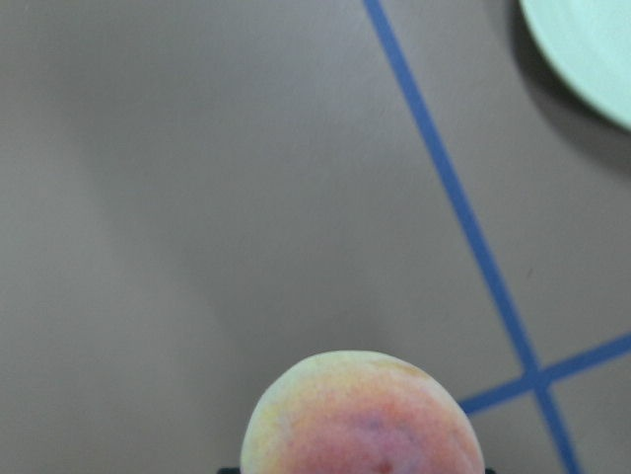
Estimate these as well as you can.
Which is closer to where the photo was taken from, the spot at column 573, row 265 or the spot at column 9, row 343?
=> The spot at column 573, row 265.
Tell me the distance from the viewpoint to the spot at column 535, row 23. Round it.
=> 27 centimetres.
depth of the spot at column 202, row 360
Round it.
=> 30 centimetres.
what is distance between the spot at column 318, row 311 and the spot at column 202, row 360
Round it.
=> 9 centimetres.
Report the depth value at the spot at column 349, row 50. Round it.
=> 30 centimetres.
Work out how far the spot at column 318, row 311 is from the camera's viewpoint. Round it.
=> 30 centimetres.
